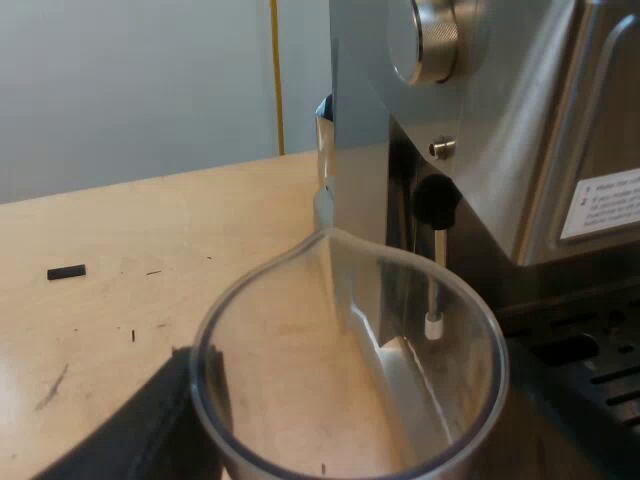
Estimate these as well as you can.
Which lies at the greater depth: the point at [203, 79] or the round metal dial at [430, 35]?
The point at [203, 79] is the more distant one.
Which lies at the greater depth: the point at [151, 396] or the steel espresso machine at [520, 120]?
The steel espresso machine at [520, 120] is the more distant one.
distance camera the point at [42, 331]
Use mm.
It's about 487 millimetres away.
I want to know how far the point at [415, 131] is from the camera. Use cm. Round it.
Its depth is about 27 centimetres.
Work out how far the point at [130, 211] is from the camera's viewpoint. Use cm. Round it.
59 centimetres, roughly.
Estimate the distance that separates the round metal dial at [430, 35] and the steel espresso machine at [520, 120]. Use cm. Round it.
roughly 5 centimetres
